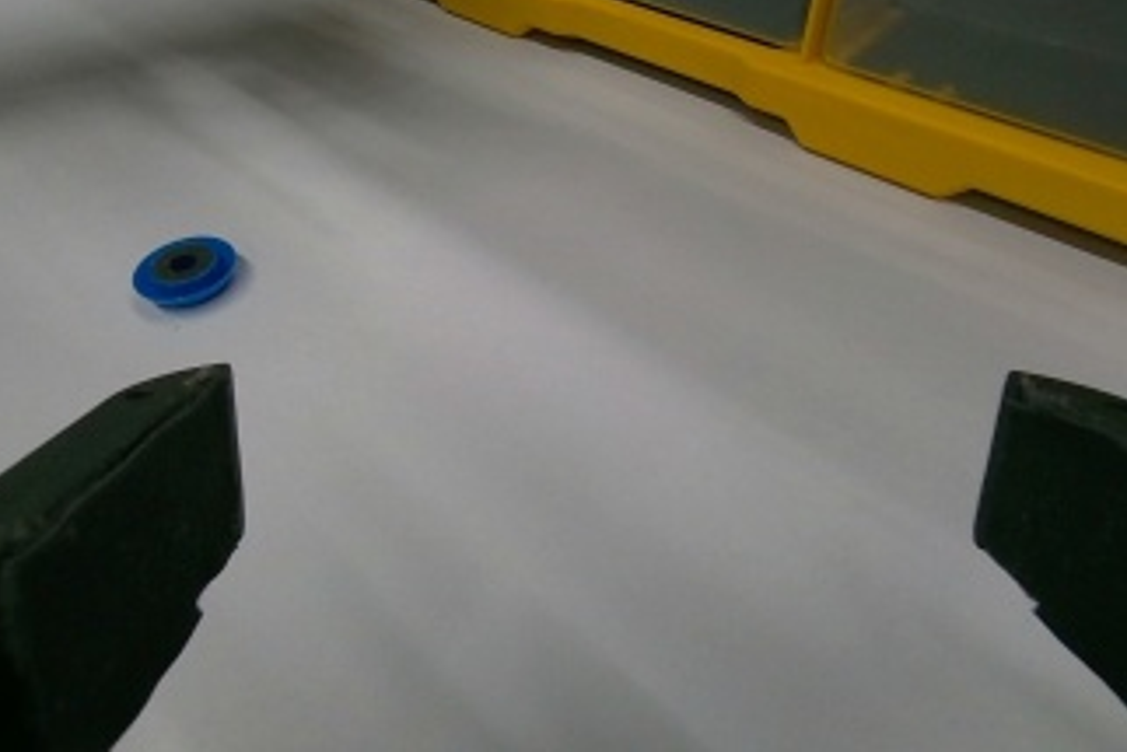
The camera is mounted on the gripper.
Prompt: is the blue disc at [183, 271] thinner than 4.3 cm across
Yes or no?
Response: yes

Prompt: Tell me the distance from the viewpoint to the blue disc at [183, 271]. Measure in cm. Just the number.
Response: 22.2

